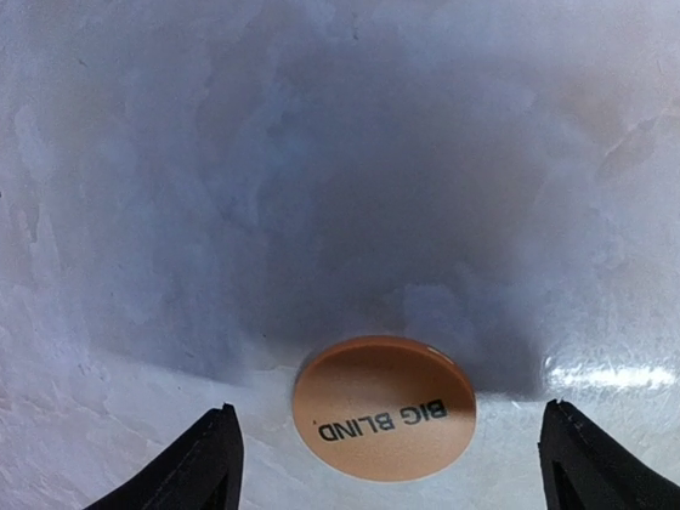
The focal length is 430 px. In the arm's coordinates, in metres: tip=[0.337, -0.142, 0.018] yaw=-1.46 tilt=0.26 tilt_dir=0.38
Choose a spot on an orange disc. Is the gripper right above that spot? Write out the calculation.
Orange disc: pixel (384, 406)
Going straight down, the gripper lands at: (391, 410)
Error right in the picture: about -0.002 m
Error up in the picture: about 0.001 m
Picture right, in the arm's axes = (cos(yaw), sin(yaw)) = (cos(-1.46), sin(-1.46)) = (0.111, -0.994)
Picture up, in the arm's axes = (-sin(yaw), cos(yaw)) = (0.994, 0.111)
Move = error right * picture right + error up * picture up = -0.002 * (0.111, -0.994) + 0.001 * (0.994, 0.111) = (0.001, 0.002) m
Goal = tip + move = (0.337, -0.142) + (0.001, 0.002) = (0.338, -0.140) m
Length of the move = sqrt(0.001^2 + 0.002^2) = 0.002 m
Lined up (within 0.02 m)? 0.002 < 0.02, so yes
